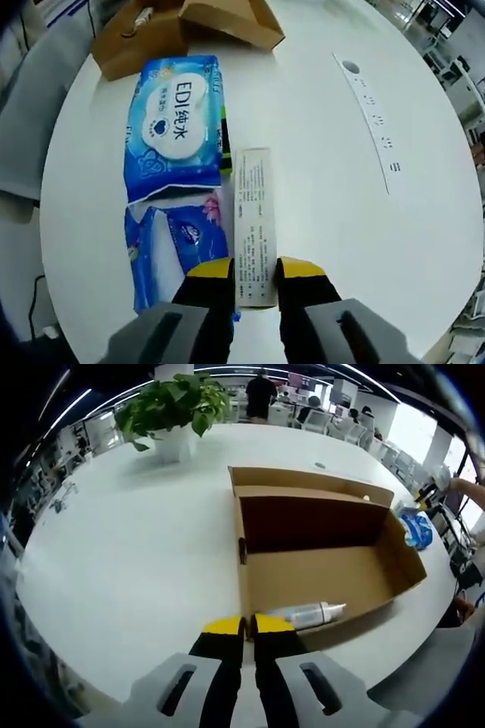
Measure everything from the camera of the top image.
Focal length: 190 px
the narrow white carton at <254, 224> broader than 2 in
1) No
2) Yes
1
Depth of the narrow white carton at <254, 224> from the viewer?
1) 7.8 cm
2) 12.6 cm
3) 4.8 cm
2
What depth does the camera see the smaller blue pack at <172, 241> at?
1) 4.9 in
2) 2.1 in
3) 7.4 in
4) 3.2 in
1
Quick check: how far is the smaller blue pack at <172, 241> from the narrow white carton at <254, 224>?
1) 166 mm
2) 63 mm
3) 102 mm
2
